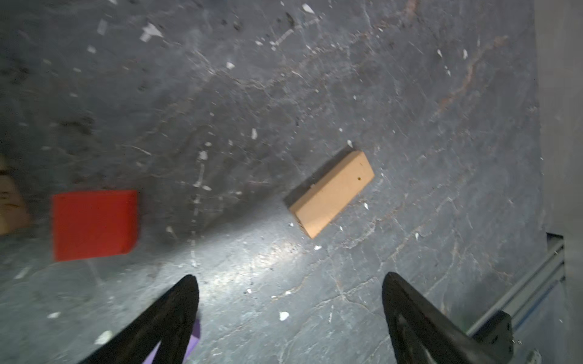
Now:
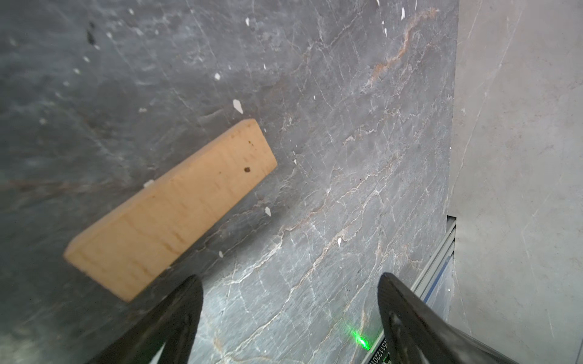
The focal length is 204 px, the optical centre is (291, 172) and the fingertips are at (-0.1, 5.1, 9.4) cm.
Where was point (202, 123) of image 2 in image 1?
[334, 154]
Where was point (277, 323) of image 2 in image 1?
[372, 285]
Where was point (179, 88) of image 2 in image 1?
[325, 138]
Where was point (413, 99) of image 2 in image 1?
[483, 118]
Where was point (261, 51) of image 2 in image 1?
[361, 111]
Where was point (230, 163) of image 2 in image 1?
[351, 175]
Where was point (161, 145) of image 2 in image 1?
[317, 166]
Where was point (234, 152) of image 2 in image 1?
[353, 169]
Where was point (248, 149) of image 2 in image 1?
[359, 167]
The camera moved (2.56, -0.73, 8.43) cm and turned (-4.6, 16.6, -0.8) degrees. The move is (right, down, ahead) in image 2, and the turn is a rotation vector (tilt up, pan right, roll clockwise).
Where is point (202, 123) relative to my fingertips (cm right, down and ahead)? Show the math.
In image 1: (334, 154)
Lens distortion: small
Corrected for the turn = (334, 154) rotated by (4.6, -16.6, 0.8) degrees = (275, 138)
Disparity in x = 275 - 202 = 73 px
Pixels from centre = 275 - 291 = -16 px
Depth = (focal length * move right - pixels from centre * move ahead) / disparity = (204 * 2.56 - (-16) * 8.43) / 73 = (522.24 - (-134.88)) / 73 = 657.12 / 73 = 9.0 cm
Right of the camera ≈ -3.9 cm
Down from the camera ≈ -2.0 cm
Offset = (right, down, depth) - fingertips = (-3.9, -2.0, 9.0) - (-0.1, 5.1, 9.4) = (-3.8, -7.1, -0.4) cm
Between the fingers? no
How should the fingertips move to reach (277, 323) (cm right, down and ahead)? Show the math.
In image 1: (372, 285)
Lens distortion: small
Corrected for the turn = (372, 285) rotated by (4.6, -16.6, 0.8) degrees = (306, 259)
Disparity in y = 259 - 323 = -64 px
Pixels from centre = 259 - 172 = 87 px
Depth = (focal length * move down - pixels from centre * move ahead) / disparity = (204 * (-0.73) - 87 * 8.43) / (-64) = (-148.92 - 733.41) / (-64) = -882.33 / (-64) = 13.8 cm
Right of the camera ≈ -0.9 cm
Down from the camera ≈ 9.6 cm
Offset = (right, down, depth) - fingertips = (-0.9, 9.6, 13.8) - (-0.1, 5.1, 9.4) = (-0.8, 4.5, 4.4) cm
Between the fingers? no
